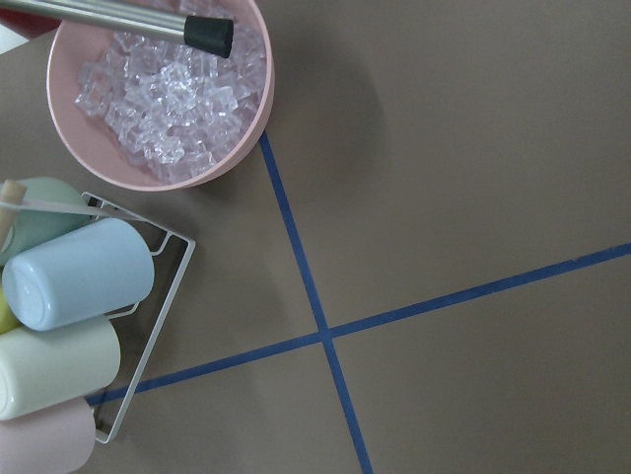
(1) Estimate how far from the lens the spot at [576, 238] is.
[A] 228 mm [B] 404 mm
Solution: B
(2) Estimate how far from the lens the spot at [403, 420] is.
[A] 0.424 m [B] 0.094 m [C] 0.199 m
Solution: A
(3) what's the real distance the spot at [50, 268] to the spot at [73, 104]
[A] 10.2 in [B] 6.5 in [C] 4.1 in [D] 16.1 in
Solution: B
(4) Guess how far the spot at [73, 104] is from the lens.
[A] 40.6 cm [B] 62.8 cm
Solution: A
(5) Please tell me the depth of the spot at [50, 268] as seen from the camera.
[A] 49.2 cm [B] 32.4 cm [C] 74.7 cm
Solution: B
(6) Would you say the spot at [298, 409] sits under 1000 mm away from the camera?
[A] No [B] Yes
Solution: B
